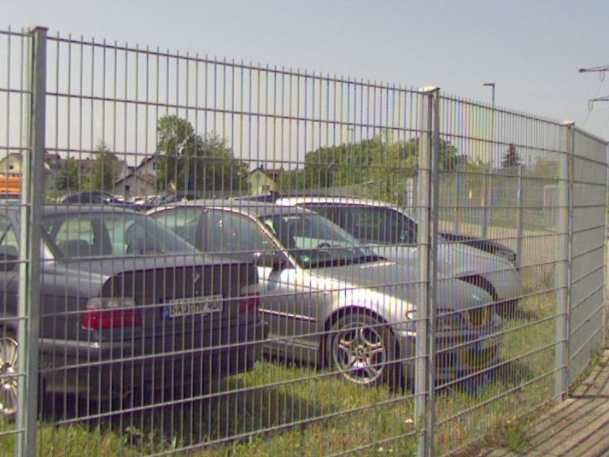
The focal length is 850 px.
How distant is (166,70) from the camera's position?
10.9 feet

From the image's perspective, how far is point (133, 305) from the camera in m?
4.92

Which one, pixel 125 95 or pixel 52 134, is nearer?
pixel 52 134

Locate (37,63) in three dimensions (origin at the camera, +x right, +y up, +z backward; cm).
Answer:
(-98, 58, -299)

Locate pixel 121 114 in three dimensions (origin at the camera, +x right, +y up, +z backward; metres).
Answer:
(-0.72, 0.43, -3.26)

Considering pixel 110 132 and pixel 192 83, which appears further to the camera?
pixel 192 83

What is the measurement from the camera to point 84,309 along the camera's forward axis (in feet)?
15.8

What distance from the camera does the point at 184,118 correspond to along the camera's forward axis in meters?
3.42

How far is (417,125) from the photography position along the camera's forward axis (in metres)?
4.53

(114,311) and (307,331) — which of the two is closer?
(114,311)

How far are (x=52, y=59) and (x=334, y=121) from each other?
1.55m

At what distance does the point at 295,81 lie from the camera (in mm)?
3964

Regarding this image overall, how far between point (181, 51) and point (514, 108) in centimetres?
297

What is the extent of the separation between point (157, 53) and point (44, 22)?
51 centimetres

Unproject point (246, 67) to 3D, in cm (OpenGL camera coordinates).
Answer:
(-26, 69, -374)

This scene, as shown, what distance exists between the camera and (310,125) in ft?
13.3

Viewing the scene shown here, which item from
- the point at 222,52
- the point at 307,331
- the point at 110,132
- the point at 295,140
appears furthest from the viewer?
the point at 307,331

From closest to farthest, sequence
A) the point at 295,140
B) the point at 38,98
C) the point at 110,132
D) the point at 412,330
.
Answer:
the point at 38,98 → the point at 110,132 → the point at 295,140 → the point at 412,330

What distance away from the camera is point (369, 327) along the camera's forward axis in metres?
6.92

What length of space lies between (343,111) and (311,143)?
31 cm

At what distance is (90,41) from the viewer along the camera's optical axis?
10.3ft

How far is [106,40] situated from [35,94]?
0.41 metres

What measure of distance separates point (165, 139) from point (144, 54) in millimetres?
346
